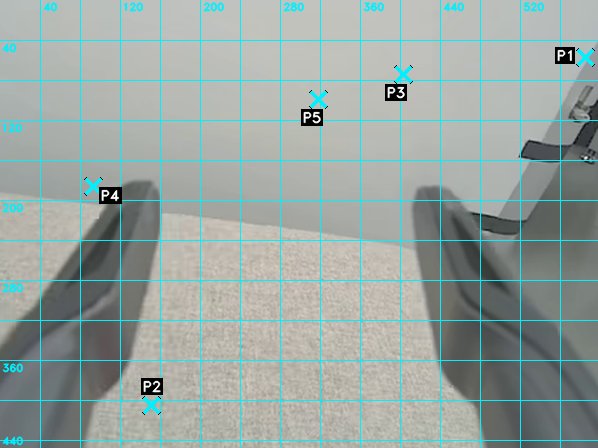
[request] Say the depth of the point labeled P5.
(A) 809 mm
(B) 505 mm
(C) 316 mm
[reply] B
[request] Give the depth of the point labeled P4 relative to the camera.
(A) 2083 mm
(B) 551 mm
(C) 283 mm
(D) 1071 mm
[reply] B
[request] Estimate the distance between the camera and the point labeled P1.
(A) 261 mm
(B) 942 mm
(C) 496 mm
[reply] C
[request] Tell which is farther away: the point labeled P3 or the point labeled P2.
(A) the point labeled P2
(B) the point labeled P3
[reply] B
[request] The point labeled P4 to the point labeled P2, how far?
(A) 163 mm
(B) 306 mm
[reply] B
